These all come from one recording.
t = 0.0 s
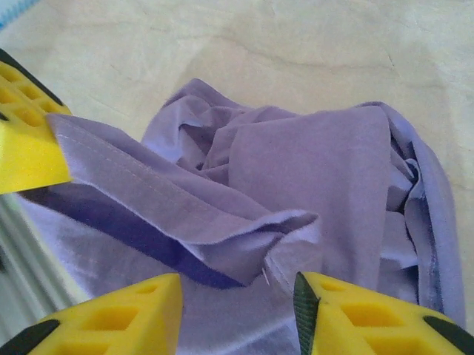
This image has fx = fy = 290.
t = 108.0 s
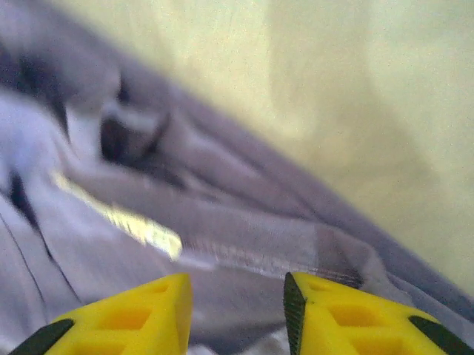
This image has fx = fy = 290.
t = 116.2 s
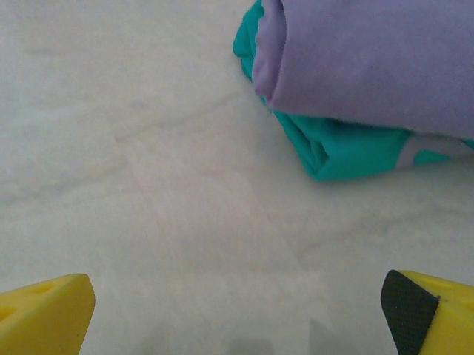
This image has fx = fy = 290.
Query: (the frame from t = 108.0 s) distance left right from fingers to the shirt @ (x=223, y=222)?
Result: left by 0.6cm
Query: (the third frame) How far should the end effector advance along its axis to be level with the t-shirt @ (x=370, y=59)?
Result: approximately 6.8cm
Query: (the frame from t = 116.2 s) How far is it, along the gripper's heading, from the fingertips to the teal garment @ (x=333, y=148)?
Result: approximately 7.7cm
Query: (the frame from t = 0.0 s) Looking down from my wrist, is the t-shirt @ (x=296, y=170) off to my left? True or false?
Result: false
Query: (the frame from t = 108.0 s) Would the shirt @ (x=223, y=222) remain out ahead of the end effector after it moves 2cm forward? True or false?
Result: true
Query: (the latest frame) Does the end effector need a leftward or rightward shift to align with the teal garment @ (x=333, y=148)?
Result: right
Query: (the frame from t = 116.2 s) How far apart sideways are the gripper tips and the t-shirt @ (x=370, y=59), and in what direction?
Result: right by 5.8cm
